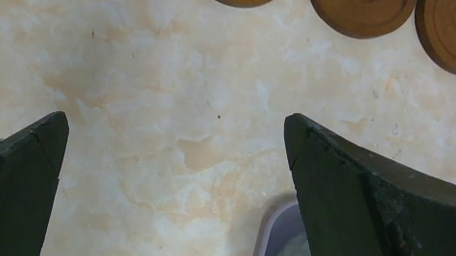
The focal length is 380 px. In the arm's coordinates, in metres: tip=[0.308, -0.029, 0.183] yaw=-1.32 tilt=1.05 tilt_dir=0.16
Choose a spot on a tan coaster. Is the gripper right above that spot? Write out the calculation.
Tan coaster: pixel (444, 19)
Where the gripper would land: (147, 131)
Gap right in the picture ≈ 0.286 m
Gap up in the picture ≈ 0.107 m
Picture right, in the arm's axes = (cos(yaw), sin(yaw)) = (cos(-1.32), sin(-1.32)) = (0.248, -0.969)
Picture up, in the arm's axes = (-sin(yaw), cos(yaw)) = (0.969, 0.248)
Move = gap right × picture right + gap up × picture up = 0.286 × (0.248, -0.969) + 0.107 × (0.969, 0.248) = (0.175, -0.251) m
Target = tip + move = (0.308, -0.029) + (0.175, -0.251) = (0.483, -0.280) m
Length of the move = √(0.175² + (-0.251)²) = 0.306 m
Lined up (within 0.02 m)? 0.306 ≥ 0.02, so no
